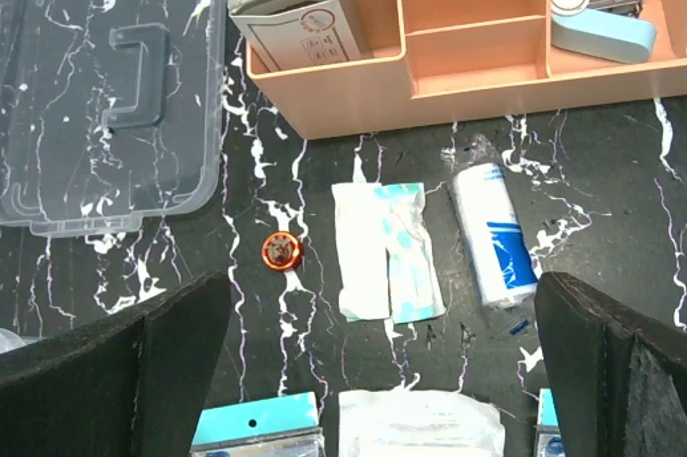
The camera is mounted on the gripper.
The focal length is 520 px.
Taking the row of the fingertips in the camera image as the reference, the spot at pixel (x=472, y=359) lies below it.
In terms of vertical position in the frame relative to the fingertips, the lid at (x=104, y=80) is further up.
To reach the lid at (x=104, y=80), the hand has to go left.
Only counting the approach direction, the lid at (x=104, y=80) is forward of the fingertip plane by 9.8 in.
